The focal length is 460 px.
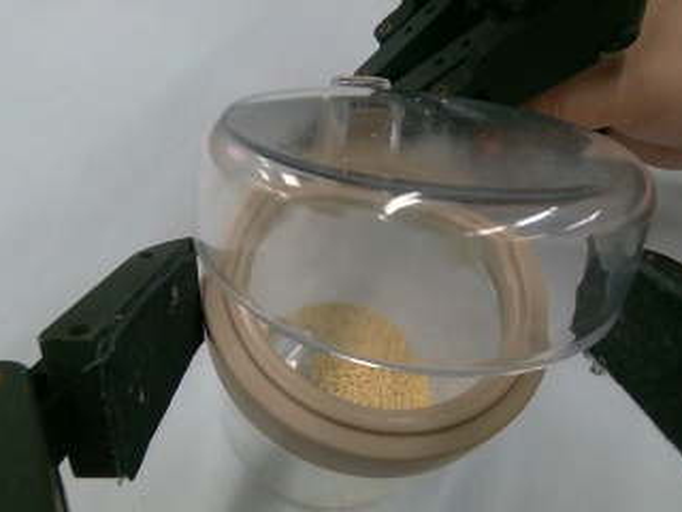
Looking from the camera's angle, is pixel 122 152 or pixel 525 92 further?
pixel 122 152

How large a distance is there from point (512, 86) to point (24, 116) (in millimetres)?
234

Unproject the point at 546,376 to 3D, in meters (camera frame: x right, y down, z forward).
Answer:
(0.090, 0.053, 0.201)

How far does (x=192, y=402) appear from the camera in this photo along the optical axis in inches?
6.75

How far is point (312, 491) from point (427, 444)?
0.093m

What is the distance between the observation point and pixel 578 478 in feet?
0.588

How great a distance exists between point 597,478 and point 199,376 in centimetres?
16.1

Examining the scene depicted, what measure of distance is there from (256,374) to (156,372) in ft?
0.057

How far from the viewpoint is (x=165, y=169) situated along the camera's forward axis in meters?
0.230

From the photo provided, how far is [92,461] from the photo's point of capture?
0.228ft

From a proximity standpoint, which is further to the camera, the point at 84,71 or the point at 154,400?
the point at 84,71

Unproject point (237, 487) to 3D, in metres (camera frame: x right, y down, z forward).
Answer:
(-0.035, 0.079, 0.158)

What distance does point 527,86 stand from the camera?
152 millimetres

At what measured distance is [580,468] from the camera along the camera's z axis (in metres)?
0.182

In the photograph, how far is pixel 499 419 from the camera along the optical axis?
0.083 metres

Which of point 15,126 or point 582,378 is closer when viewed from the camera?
point 582,378

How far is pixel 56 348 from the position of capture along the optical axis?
0.066 m
